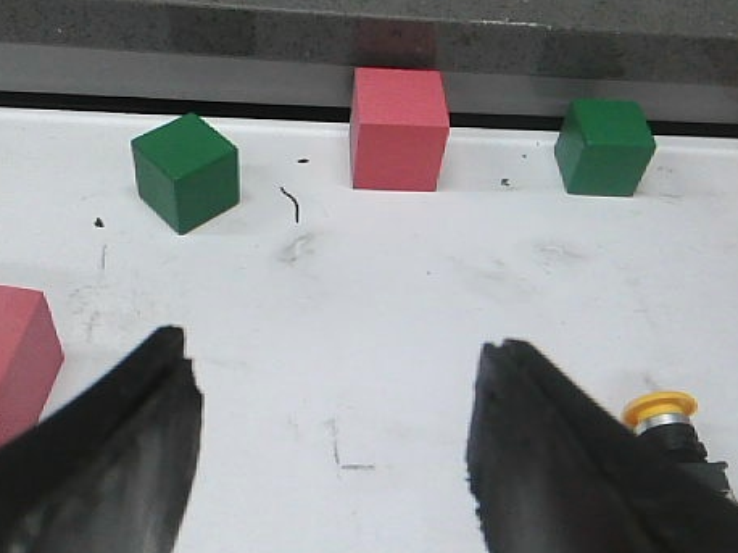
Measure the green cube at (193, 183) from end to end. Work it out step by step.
Physical size ≈ 6.6 cm
Endpoints: (164, 124), (211, 218)
Apparent size = √((211 - 164)² + (218 - 124)²) = 105 px
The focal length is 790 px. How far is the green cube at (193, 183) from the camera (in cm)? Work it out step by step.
Depth = focal length · physical size / apparent size = 790 · 6.6 / 105 = 49.7 cm
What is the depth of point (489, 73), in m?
0.569
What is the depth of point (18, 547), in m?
0.064
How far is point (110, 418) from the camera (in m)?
0.087
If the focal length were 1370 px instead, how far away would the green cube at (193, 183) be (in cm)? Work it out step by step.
Depth = focal length · physical size / apparent size = 1370 · 6.6 / 105 = 86.1 cm
